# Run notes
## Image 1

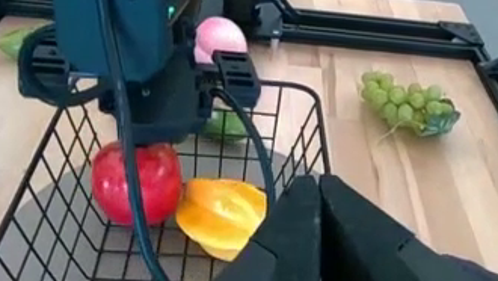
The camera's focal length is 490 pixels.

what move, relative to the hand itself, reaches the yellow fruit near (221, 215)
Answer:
5.5 centimetres to the left; 17.2 centimetres down; 27.0 centimetres forward
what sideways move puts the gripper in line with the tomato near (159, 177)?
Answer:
10.1 centimetres to the left
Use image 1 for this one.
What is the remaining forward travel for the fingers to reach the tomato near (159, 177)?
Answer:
25.4 centimetres
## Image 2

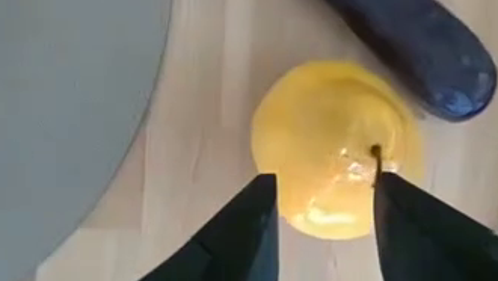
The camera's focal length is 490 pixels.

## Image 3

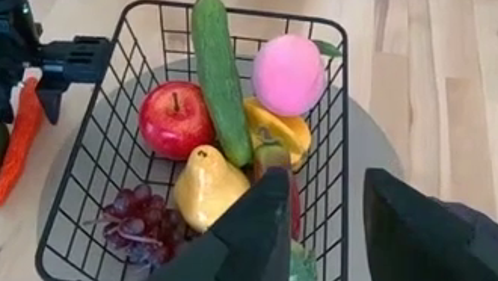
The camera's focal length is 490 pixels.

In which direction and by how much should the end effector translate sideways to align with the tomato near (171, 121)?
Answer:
11.1 centimetres to the left
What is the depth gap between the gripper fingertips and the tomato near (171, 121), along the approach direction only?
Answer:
35.0 centimetres
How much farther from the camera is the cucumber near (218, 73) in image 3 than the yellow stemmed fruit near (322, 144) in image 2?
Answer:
29.3 centimetres
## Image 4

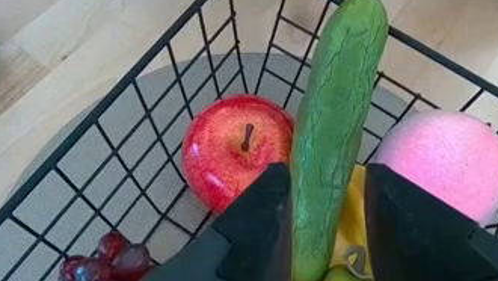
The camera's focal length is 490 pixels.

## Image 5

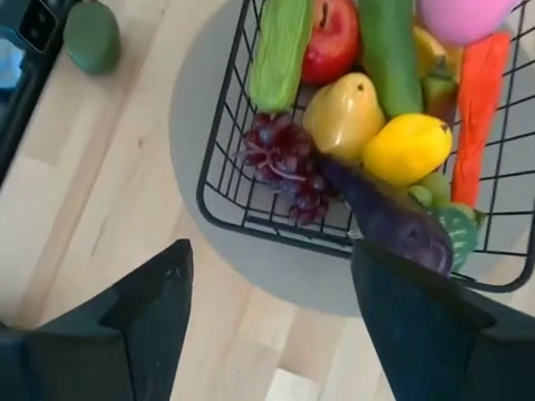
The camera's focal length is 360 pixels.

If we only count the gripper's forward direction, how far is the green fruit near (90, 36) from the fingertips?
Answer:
29.4 centimetres
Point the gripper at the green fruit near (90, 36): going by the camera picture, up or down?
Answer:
up
